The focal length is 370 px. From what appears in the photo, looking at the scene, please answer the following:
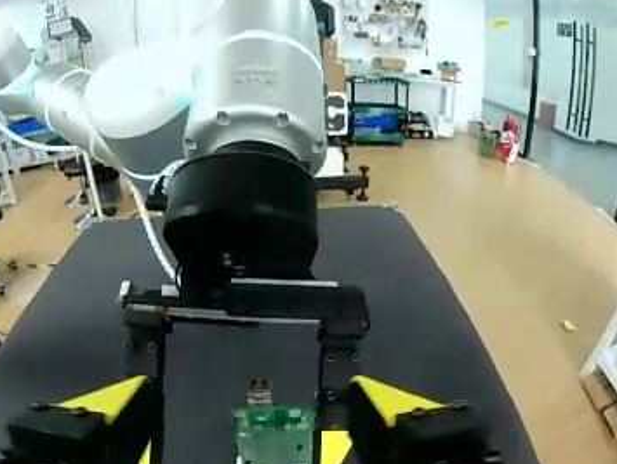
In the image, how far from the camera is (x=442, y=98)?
4141mm

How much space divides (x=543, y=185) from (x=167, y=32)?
415.0 cm

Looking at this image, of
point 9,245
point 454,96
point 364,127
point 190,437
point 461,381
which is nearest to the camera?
point 190,437

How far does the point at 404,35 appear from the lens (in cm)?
376.0

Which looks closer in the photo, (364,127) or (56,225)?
(56,225)

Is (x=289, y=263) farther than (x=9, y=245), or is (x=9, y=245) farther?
(x=9, y=245)

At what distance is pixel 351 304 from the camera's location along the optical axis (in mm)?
188

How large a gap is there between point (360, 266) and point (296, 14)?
1.333ft

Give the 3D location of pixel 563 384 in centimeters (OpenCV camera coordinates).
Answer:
(106.3, 58.7, 112.9)

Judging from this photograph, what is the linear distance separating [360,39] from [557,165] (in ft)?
8.449

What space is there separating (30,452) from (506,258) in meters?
2.250

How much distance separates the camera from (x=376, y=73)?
152.50 inches

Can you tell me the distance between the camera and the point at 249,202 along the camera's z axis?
146 mm

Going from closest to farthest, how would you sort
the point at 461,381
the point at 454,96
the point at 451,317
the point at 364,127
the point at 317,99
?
the point at 317,99 → the point at 461,381 → the point at 451,317 → the point at 364,127 → the point at 454,96

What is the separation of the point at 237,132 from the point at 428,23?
4.527 m

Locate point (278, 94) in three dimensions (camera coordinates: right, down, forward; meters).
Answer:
(-0.016, -0.081, 0.206)

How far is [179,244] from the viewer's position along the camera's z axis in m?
0.162

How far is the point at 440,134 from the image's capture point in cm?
417.0

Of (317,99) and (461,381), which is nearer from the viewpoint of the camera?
(317,99)

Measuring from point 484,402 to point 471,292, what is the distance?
1.473 meters

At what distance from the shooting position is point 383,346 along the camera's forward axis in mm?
427

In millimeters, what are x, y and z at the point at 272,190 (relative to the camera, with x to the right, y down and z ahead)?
(-15, -17, 152)

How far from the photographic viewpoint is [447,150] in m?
3.709
